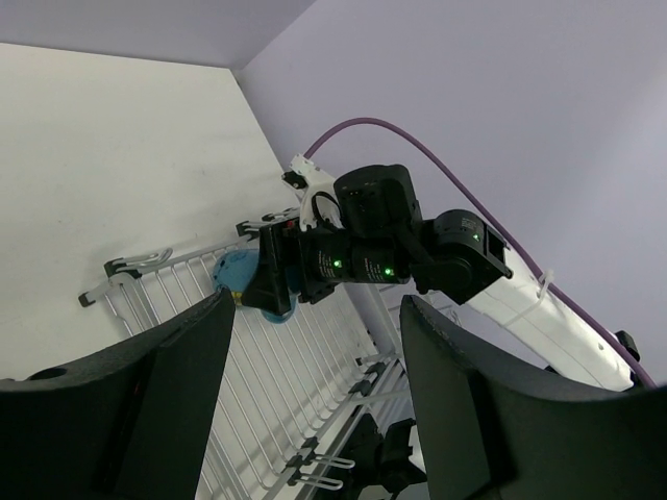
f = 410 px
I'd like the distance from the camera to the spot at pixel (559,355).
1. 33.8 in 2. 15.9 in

2

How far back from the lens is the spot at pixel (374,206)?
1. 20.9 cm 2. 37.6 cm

2

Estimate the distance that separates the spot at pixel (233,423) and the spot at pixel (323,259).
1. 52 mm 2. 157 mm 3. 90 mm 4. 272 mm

4

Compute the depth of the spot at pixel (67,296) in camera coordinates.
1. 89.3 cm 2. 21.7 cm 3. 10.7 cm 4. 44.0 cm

4

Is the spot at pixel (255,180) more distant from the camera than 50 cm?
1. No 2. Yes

2

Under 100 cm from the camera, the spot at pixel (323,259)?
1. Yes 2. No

1

